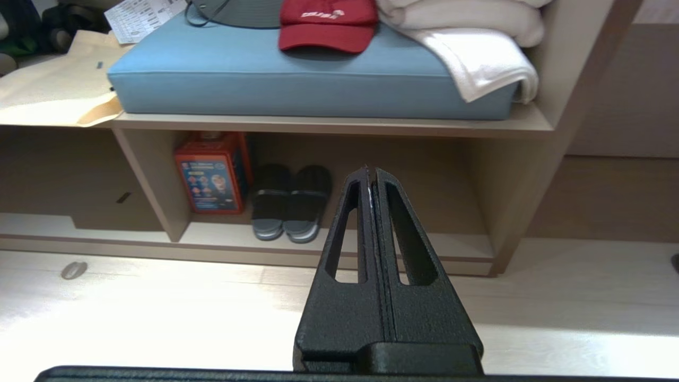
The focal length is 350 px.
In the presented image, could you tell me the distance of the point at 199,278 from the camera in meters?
0.877

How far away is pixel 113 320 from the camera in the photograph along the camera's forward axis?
79.4cm

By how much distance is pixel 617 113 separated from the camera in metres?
1.101

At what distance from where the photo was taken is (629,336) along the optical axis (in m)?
0.752

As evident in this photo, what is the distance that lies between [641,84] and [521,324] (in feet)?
2.753

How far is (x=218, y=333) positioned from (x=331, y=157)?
604mm

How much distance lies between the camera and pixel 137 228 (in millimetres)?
903

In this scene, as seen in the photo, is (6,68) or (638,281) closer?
(6,68)

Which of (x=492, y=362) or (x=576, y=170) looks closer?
(x=492, y=362)

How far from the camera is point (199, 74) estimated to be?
1.941 feet

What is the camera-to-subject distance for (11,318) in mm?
798

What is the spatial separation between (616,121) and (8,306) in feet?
5.896

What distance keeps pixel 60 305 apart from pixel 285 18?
0.849 meters

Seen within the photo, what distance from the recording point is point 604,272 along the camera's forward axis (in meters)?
0.871

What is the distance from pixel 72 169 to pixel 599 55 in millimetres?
1367

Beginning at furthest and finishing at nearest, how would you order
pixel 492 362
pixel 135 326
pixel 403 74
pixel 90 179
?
pixel 90 179, pixel 135 326, pixel 492 362, pixel 403 74

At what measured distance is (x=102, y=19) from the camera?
93.2 centimetres

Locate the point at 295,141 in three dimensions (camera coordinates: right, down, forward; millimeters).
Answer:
(-153, -176, 1163)

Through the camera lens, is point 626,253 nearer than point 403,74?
No

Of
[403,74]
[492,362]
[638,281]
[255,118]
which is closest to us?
[403,74]

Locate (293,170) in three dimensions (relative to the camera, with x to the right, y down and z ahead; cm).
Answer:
(-14.7, -7.1, 105.9)

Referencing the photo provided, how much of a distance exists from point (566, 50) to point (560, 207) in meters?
0.624

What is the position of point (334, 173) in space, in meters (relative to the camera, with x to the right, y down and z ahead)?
(-0.019, -0.063, 1.058)
